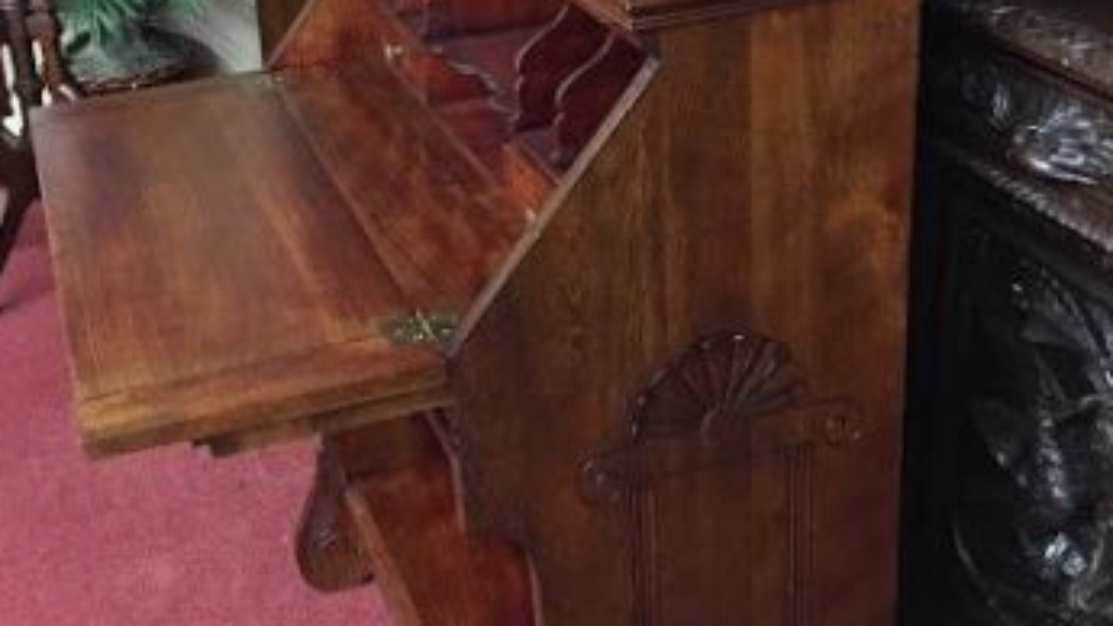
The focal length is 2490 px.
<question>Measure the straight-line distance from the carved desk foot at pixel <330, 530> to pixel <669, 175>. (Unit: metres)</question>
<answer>1.00</answer>
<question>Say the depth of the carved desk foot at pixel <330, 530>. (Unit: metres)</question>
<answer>3.14</answer>
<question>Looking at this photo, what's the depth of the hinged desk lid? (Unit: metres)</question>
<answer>2.49</answer>
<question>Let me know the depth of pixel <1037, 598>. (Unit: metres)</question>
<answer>2.59</answer>
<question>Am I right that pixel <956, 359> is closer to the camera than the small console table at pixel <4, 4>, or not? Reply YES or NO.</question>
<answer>YES</answer>
